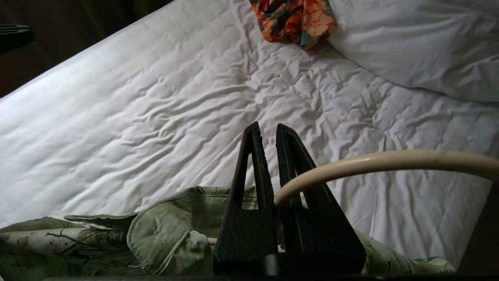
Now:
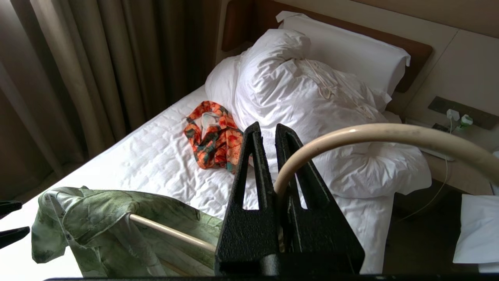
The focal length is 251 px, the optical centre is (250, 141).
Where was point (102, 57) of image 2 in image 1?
out of view
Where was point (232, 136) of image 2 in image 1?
[311, 0]
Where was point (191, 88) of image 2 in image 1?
out of view
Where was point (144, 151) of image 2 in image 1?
[198, 14]
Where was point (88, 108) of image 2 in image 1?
out of view
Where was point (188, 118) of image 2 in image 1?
out of view
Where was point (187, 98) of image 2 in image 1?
out of view
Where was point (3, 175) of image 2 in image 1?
[61, 47]
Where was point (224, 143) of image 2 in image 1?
[301, 7]
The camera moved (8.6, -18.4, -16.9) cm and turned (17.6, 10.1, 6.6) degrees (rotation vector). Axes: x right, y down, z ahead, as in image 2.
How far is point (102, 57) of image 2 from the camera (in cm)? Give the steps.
Same point in image 1: out of view, so can't triangulate
Depth by eye ≈ 154.0 cm
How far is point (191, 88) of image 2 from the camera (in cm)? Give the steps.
Same point in image 1: out of view, so can't triangulate
Depth by eye ≈ 232.1 cm
